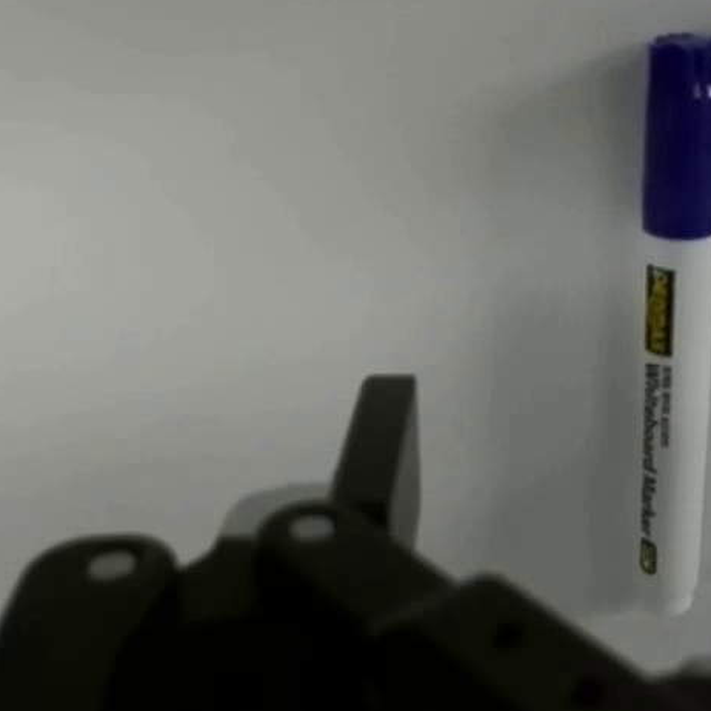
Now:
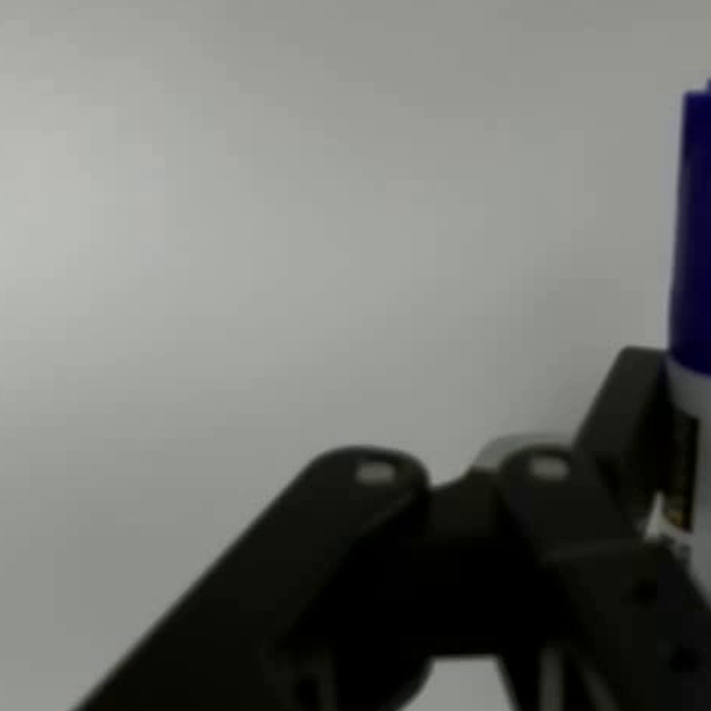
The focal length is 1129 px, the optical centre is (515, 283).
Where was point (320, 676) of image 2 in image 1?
on the gripper
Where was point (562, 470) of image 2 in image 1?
on the gripper
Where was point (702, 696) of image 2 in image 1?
on the gripper
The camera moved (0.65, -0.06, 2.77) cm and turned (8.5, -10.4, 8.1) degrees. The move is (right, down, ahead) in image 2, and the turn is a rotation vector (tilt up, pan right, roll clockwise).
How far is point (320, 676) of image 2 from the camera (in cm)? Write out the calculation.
Match in image 1: it moves with the camera, so can't triangulate
Depth by eye ~ 9.3 cm
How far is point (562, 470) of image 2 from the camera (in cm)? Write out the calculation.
Match in image 1: it moves with the camera, so can't triangulate
Depth by eye ~ 12.4 cm
